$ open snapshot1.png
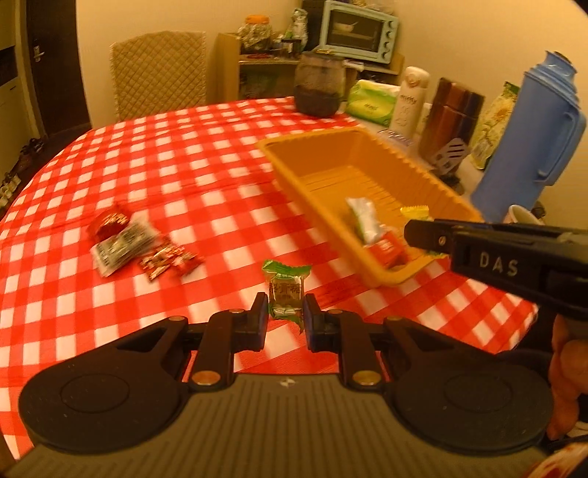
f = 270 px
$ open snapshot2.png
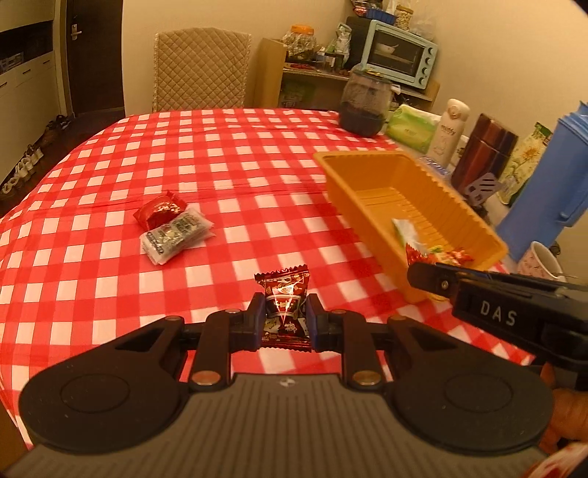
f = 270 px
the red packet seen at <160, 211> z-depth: 30.9 centimetres
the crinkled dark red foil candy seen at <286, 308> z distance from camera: 14.1 centimetres
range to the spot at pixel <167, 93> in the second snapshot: 100.6 centimetres
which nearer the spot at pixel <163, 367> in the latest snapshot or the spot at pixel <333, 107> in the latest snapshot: The spot at pixel <163, 367> in the latest snapshot
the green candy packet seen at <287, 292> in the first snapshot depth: 14.7 centimetres
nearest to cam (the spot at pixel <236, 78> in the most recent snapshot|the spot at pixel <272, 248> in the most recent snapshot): The spot at pixel <272, 248> in the most recent snapshot
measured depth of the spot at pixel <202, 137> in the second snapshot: 51.0 centimetres
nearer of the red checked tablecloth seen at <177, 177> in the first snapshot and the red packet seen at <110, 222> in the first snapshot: The red packet
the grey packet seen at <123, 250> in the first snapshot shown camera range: 27.1 centimetres
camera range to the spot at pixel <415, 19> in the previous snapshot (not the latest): 95.0 centimetres
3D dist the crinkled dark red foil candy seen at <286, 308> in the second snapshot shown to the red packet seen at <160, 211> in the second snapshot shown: 23.8 centimetres
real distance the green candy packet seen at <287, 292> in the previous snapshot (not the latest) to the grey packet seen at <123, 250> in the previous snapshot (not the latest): 22.3 centimetres
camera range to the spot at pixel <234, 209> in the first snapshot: 36.2 centimetres
